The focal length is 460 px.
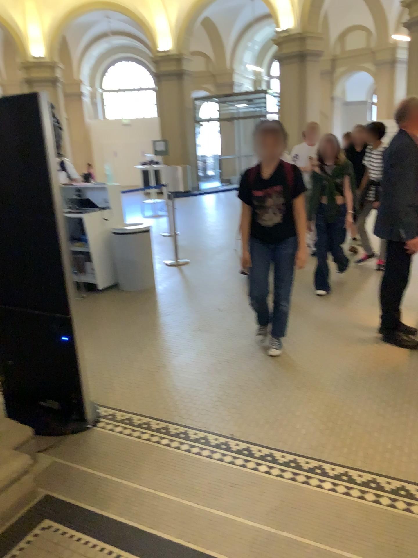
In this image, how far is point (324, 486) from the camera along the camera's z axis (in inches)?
83.3

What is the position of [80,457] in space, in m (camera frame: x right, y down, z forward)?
(-0.67, 0.94, 2.41)

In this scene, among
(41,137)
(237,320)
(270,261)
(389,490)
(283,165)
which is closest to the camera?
(389,490)

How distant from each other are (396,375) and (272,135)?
1.77 metres

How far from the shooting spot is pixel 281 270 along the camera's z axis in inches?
131

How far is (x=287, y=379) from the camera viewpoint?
10.1ft

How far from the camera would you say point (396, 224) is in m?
3.17

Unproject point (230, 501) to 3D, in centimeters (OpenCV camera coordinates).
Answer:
(9, 99, 206)

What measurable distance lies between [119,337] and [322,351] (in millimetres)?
1662

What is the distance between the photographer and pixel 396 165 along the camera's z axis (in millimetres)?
3072

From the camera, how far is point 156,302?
472 centimetres

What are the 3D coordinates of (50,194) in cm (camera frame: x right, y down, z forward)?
(-81, -42, 235)

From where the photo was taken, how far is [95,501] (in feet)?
6.90

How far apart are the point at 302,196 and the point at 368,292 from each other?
1.66 meters

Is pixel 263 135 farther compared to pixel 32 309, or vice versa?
pixel 263 135

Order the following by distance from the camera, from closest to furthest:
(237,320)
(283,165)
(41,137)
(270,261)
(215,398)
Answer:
(41,137) < (215,398) < (283,165) < (270,261) < (237,320)

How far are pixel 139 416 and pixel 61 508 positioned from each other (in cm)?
74

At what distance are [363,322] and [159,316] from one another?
1847 millimetres

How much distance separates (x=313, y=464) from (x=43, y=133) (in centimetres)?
211

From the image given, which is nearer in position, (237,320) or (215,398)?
(215,398)

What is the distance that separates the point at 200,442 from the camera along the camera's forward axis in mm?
2479

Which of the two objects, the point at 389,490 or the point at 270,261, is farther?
the point at 270,261

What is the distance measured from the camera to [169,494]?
6.92ft
